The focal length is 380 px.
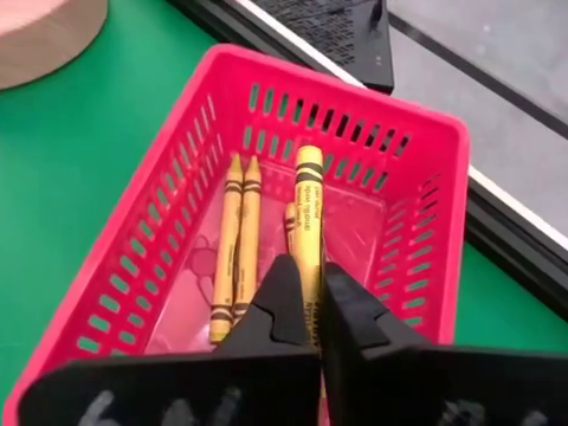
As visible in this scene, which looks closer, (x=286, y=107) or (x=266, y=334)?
(x=266, y=334)

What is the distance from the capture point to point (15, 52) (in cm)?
19.0

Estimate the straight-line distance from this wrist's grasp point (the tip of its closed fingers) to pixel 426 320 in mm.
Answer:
49

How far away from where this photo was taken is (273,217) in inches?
7.39

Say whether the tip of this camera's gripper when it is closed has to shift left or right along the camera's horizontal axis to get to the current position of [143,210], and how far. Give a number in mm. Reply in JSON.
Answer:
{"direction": "left", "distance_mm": 55}

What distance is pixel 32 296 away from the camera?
169 millimetres

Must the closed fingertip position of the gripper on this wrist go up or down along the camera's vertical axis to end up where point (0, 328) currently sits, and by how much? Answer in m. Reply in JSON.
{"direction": "down", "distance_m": 0.031}

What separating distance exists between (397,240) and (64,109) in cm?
19.2

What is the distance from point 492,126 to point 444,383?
4.918 feet

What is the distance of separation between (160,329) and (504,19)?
1945 millimetres

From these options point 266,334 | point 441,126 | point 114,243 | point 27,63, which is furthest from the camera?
point 27,63

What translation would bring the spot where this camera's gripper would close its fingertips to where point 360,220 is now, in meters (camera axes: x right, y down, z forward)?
(0.031, -0.015, 0.084)

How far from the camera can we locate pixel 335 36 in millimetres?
645

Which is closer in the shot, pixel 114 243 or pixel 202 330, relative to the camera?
pixel 114 243

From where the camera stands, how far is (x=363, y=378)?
0.064 meters

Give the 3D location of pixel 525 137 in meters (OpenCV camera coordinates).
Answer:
(0.819, -0.254, 1.326)

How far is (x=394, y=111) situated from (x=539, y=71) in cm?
169.9

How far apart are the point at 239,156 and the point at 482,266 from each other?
134 mm

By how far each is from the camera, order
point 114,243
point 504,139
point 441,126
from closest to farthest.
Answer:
point 114,243 → point 441,126 → point 504,139

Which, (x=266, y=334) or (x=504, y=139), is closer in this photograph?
(x=266, y=334)

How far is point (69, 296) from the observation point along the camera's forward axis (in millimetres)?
109

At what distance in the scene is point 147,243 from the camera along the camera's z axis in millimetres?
139

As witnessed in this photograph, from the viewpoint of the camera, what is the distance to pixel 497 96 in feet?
4.606

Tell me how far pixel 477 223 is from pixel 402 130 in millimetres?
67

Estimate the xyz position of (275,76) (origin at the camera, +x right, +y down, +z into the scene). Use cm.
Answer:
(-0.4, -5.7, 16.0)

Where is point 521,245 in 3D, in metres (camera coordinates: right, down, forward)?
(0.114, 0.016, 0.188)

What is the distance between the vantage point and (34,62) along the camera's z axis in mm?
200
